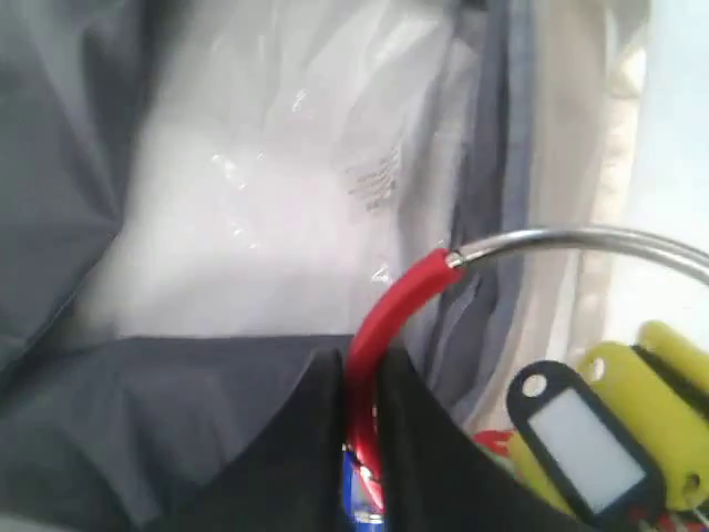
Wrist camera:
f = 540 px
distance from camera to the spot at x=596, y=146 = 34.7 cm
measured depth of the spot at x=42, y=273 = 27.6 cm
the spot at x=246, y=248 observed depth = 30.2 cm
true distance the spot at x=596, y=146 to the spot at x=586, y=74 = 4.8 cm
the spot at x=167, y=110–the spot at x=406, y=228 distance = 15.5 cm
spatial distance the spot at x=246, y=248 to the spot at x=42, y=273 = 10.1 cm
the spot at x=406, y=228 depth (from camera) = 30.3 cm
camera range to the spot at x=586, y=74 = 32.3 cm
